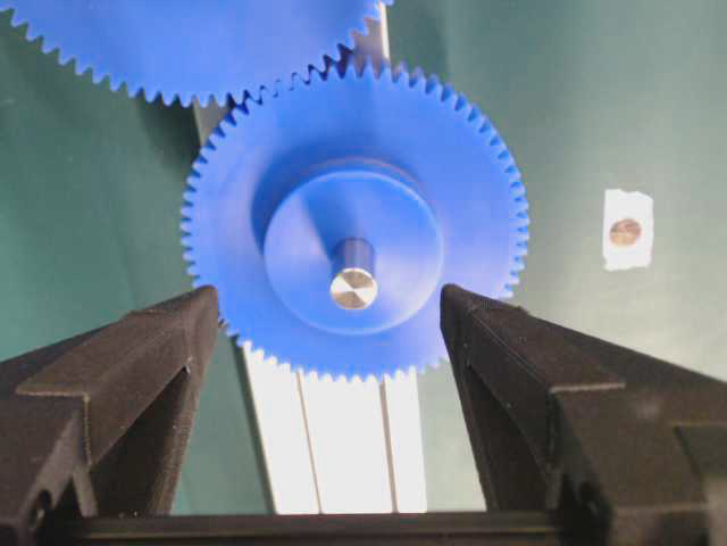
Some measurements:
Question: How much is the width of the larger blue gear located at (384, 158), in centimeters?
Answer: ~9.8 cm

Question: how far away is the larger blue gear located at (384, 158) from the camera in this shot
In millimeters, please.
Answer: ~197 mm

